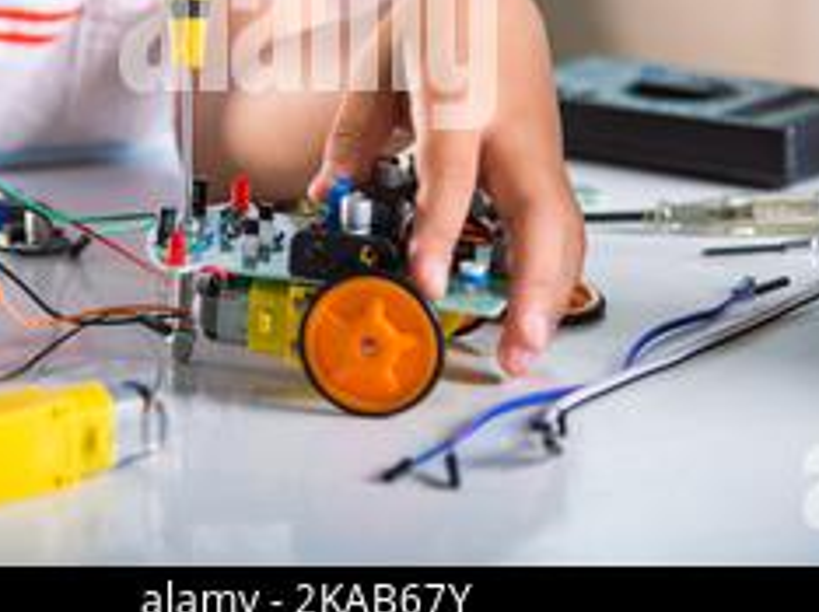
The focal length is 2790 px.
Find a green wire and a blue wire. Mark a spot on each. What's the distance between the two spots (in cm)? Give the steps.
Green wire: at (1, 190), depth ≈ 85.7 cm
Blue wire: at (568, 389), depth ≈ 76.0 cm
Gap across the image ≈ 17.3 cm
Depth gap = 85.7 − 76.0 = 9.7 cm
Distance = √(gap across the image² + depth gap²) = √(17.3² + 9.7²) = 19.8 cm
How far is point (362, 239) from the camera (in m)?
0.762
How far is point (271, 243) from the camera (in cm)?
78.5
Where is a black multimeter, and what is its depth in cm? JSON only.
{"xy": [712, 124], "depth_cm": 99.4}
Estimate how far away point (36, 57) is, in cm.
111.3
